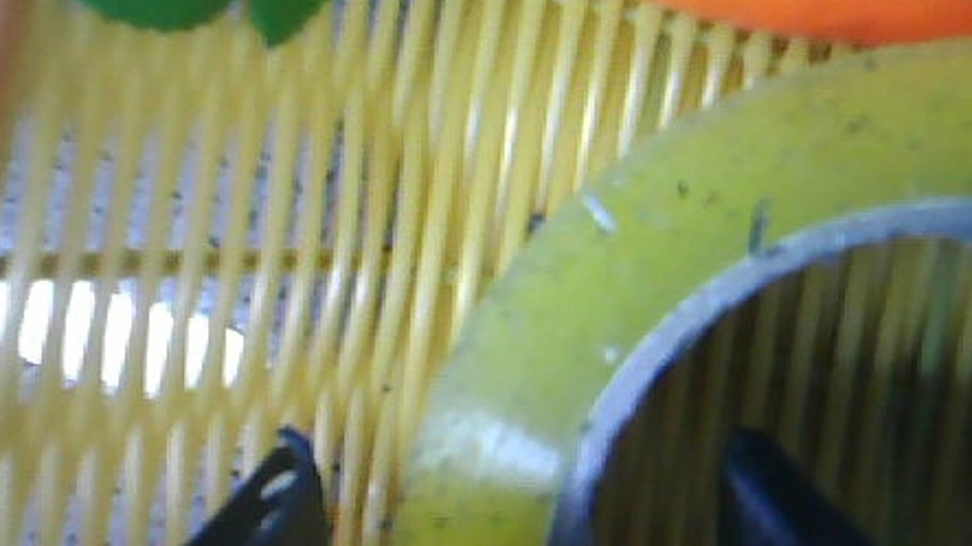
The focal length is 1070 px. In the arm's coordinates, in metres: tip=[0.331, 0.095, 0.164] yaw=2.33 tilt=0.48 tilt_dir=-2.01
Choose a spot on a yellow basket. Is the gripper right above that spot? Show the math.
Yellow basket: at (321, 198)
Spot straight below the gripper: (515, 516)
Offset right in the picture ≈ -0.029 m
Offset up in the picture ≈ 0.039 m
Picture right, in the arm's axes = (cos(yaw), sin(yaw)) = (cos(2.33), sin(2.33)) = (-0.688, 0.725)
Picture up, in the arm's axes = (-sin(yaw), cos(yaw)) = (-0.725, -0.688)
Move = offset right × picture right + offset up × picture up = -0.029 × (-0.688, 0.725) + 0.039 × (-0.725, -0.688) = (-0.008, -0.048) m
Goal = tip + move = (0.331, 0.095) + (-0.008, -0.048) = (0.323, 0.047) m
Length of the move = √((-0.008)² + (-0.048)²) = 0.049 m
Lined up (within 0.02 m)? 0.049 ≥ 0.02, so no
